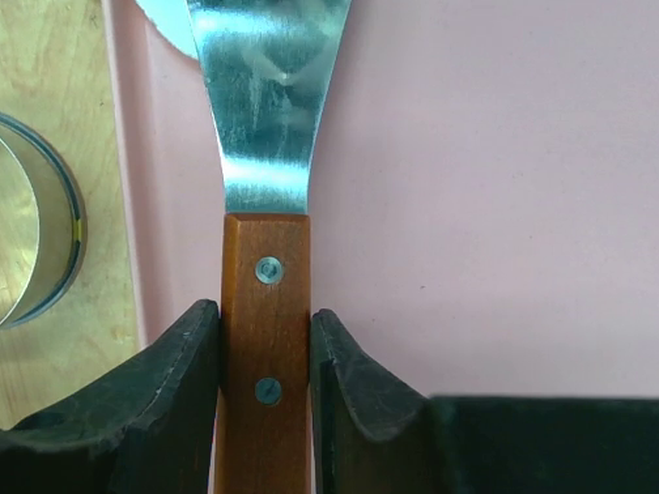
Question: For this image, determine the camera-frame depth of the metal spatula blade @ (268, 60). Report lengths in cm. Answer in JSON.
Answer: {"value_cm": 14.9}

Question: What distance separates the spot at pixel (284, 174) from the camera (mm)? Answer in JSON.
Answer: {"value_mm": 147}

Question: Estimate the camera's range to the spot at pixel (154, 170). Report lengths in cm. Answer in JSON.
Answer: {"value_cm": 17.1}

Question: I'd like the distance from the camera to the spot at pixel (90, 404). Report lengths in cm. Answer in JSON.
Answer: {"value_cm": 8.3}

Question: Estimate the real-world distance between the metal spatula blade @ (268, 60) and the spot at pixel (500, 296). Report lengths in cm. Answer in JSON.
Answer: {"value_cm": 10.8}

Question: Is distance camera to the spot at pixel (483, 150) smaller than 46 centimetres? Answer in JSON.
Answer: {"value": true}

